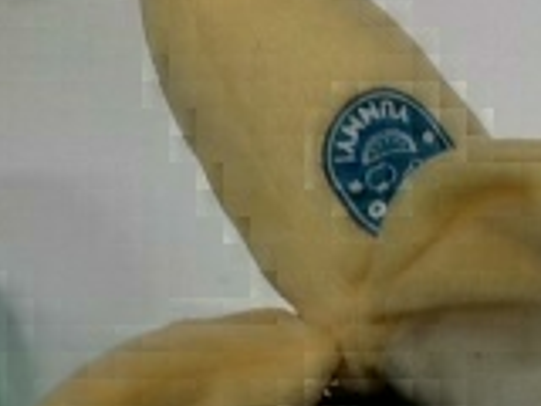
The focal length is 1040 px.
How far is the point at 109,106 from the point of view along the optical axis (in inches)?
20.24

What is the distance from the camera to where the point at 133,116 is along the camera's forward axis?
51.3 cm

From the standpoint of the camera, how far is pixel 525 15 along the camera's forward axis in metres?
0.504

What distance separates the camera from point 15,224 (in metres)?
0.515

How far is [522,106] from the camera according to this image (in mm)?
503

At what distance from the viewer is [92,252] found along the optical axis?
1.682ft

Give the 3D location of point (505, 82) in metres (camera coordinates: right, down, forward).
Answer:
(0.114, -0.058, 0.504)

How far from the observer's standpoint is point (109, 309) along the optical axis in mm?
508

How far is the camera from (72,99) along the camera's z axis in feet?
1.690

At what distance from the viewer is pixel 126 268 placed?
51.1 centimetres
